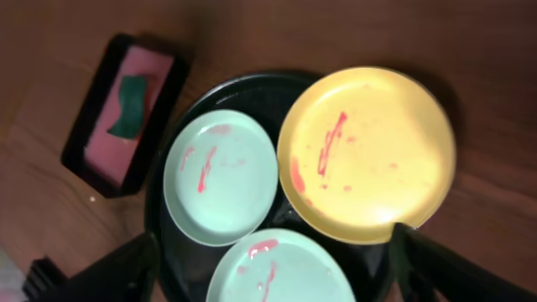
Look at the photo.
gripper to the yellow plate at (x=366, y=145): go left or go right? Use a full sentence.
Relative to the end effector, the yellow plate at (x=366, y=145) falls on the right.
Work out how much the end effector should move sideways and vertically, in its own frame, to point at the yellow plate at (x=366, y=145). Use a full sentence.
In gripper coordinates, pointing the fingers straight at the yellow plate at (x=366, y=145) calls for a shift of 4.2 in right and 1.8 in down.
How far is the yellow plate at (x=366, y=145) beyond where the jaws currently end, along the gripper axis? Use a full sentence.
The axial distance from the jaws to the yellow plate at (x=366, y=145) is 7.8 in.
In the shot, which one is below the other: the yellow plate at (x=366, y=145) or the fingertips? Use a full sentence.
In the shot, the fingertips are below the yellow plate at (x=366, y=145).
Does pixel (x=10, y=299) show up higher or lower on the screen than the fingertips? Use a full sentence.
Pixel (x=10, y=299) is lower in the photo.
